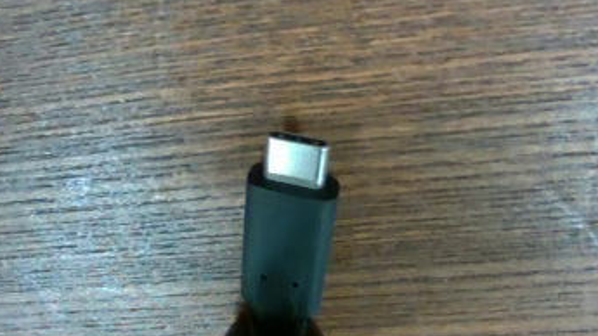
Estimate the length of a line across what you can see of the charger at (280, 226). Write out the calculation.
True span ≈ 1.2 cm
Edge pixels: (245, 222), (331, 234)
Apparent span = √((331 − 245)² + (234 − 222)²) = 87 px
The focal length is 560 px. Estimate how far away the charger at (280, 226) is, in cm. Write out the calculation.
Distance = focal length × true span ÷ apparent span = 560 × 1.2 ÷ 87 = 7.7 cm
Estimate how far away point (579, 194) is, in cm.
7.8
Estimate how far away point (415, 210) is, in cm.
8.1
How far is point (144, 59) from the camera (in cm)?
7.2
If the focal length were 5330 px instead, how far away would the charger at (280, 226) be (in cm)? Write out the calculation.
Distance = focal length × true span ÷ apparent span = 5330 × 1.2 ÷ 87 = 73.5 cm
